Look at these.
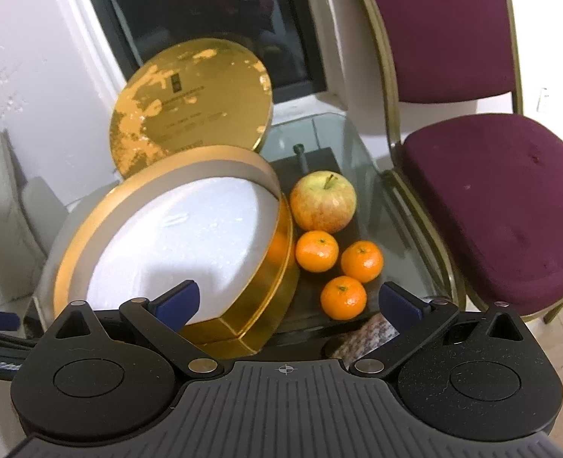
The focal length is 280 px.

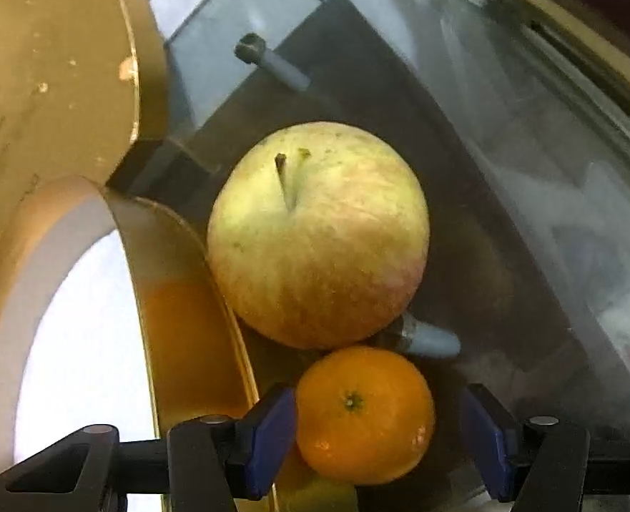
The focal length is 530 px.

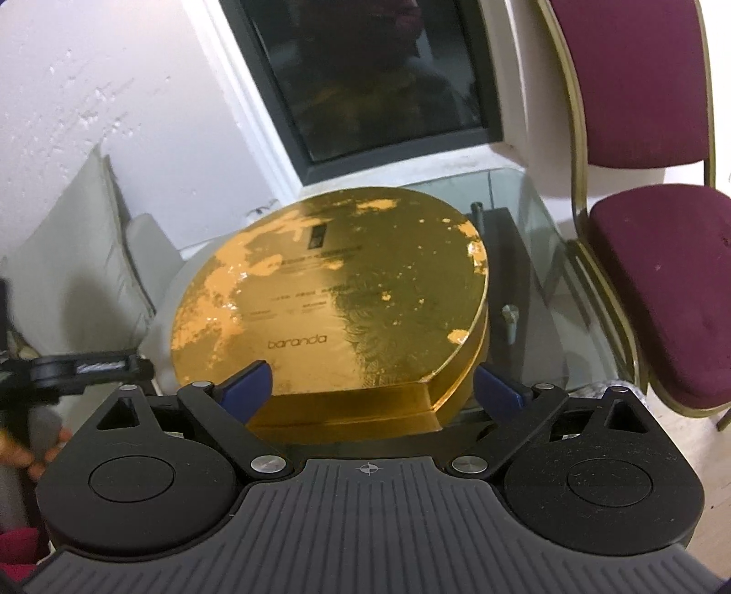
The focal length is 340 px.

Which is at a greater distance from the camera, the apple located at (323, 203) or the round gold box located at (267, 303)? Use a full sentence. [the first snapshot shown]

Of the apple located at (323, 203) and the round gold box located at (267, 303), the more remote from the camera is the apple.

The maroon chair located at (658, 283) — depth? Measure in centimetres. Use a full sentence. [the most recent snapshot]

The maroon chair located at (658, 283) is at a depth of 31.7 centimeters.

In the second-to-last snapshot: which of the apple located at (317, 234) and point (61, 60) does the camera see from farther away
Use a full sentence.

Given the apple located at (317, 234) and point (61, 60), the farther one from the lens is point (61, 60).

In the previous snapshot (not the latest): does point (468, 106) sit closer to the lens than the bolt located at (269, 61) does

yes

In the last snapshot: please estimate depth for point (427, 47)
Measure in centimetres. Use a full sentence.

Seen from the camera, point (427, 47) lies at a depth of 55.7 centimeters.

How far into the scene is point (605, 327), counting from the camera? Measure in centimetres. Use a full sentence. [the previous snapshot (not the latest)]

Seen from the camera, point (605, 327) lies at a depth of 19.0 centimeters.

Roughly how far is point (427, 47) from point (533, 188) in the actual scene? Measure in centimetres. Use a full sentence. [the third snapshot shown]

The real-world distance between point (427, 47) and point (533, 188) is approximately 35.6 centimeters.

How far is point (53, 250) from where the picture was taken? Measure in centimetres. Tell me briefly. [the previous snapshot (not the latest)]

The camera depth at point (53, 250) is 33.7 centimeters.

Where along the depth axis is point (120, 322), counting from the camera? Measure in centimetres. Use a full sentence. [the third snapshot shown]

From where the picture was taken, point (120, 322) is about 57.2 centimeters away.

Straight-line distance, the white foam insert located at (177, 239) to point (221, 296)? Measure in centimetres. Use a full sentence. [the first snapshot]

The 3D distance between the white foam insert located at (177, 239) and point (221, 296) comes to 13.1 centimeters.

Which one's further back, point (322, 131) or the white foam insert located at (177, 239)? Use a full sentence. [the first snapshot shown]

Ranking point (322, 131) and the white foam insert located at (177, 239) by depth, the farther comes out as point (322, 131).

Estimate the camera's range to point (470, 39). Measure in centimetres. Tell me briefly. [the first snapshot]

The camera is separated from point (470, 39) by 37.2 centimeters.

